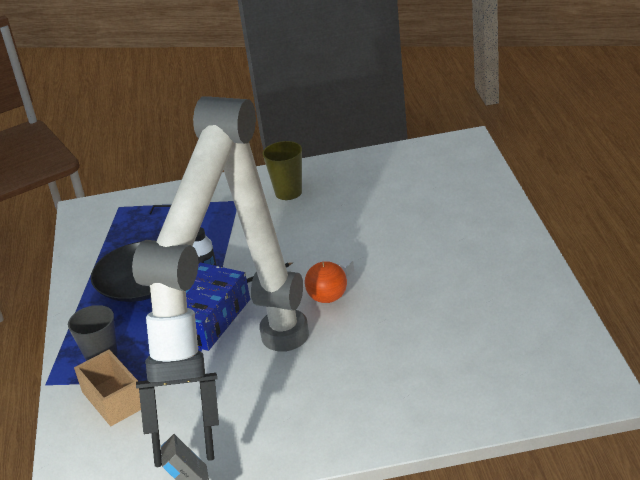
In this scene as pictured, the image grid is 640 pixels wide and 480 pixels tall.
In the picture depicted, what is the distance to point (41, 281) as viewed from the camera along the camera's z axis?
12.147ft

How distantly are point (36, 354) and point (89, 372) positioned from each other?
1.65m

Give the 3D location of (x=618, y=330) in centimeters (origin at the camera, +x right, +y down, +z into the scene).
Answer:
(89.6, 27.2, 315.9)

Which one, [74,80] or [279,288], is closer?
[279,288]

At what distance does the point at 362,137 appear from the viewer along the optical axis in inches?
154.03

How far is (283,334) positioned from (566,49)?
10.653 ft

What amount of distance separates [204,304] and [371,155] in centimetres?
66.0

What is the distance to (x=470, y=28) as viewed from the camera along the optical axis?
4.79 m

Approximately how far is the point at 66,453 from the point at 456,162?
1063 mm

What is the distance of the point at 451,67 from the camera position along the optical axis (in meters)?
4.69

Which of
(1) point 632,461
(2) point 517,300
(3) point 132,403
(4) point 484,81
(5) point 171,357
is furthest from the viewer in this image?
(4) point 484,81

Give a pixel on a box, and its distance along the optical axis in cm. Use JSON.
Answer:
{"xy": [182, 461], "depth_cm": 151.5}

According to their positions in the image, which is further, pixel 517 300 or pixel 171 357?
pixel 517 300

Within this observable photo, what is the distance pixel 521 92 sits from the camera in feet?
14.52

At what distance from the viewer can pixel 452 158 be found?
2.33 m

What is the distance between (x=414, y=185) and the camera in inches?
88.81

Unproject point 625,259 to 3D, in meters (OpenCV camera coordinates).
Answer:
(0.996, 0.064, 3.433)

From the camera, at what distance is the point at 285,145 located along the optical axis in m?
2.26
